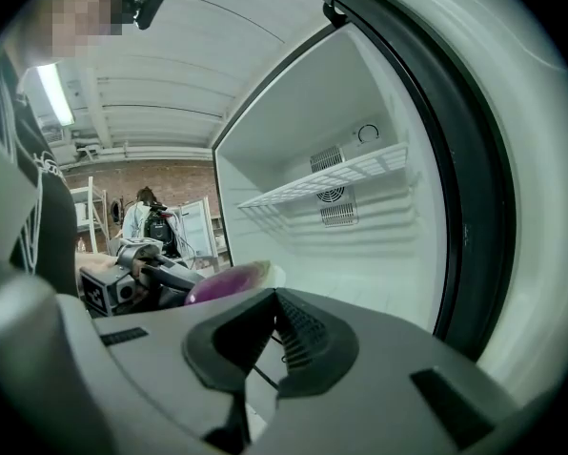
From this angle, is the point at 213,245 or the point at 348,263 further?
the point at 213,245

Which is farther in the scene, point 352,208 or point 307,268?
point 307,268

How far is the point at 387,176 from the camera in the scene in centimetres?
25.6

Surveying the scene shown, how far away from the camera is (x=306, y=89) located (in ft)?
0.576

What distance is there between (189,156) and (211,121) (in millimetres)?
798

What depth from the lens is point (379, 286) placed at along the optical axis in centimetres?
30.5

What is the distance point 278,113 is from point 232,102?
2418mm

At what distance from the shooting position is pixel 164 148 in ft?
5.965

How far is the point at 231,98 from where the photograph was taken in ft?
5.354

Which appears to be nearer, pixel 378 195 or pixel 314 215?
pixel 378 195

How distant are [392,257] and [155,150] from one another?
3096mm

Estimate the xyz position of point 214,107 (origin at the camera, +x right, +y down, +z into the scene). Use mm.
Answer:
(-1087, -1893, 1707)

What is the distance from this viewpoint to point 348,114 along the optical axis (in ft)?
0.799

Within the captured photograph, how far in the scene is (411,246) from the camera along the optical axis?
0.809 ft

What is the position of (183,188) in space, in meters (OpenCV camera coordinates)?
(-1.972, -0.749, 2.406)

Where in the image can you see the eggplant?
[226,282]

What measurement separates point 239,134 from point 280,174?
0.667 ft

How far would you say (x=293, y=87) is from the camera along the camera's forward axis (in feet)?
0.564
